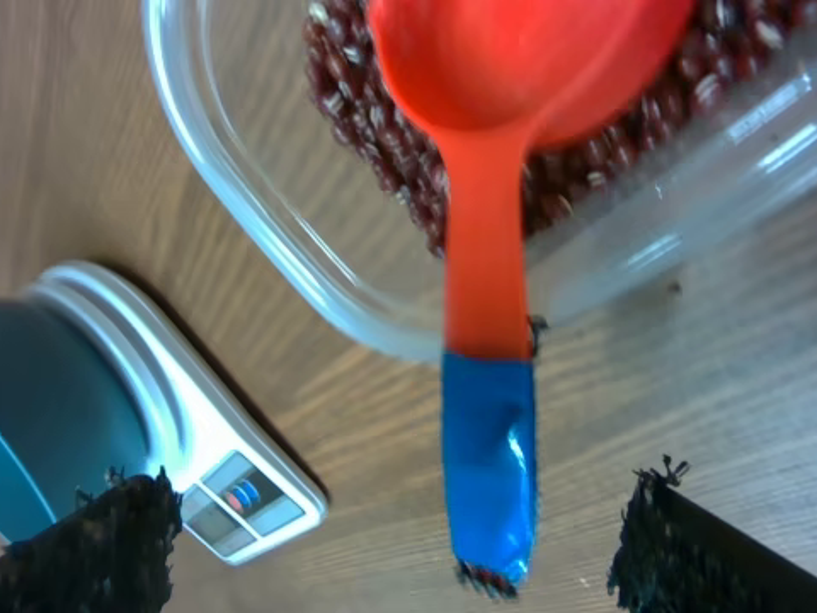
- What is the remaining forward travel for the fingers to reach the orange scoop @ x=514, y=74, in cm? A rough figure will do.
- 5 cm.
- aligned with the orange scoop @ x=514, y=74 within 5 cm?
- Nope.
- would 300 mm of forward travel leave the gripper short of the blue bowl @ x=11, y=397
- Nope.
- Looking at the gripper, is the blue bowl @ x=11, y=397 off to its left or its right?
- Left.
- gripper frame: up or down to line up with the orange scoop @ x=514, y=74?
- Up.
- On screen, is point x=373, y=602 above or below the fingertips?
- Below.
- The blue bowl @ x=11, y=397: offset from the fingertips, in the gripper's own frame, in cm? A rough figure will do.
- Left: 18 cm, down: 7 cm and forward: 13 cm.
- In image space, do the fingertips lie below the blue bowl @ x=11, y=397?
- Yep.
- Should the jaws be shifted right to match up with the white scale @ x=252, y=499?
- Nope.
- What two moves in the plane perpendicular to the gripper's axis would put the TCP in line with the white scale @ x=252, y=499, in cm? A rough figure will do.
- Left: 9 cm and down: 17 cm.
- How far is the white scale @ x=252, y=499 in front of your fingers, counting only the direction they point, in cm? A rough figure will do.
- 18 cm.
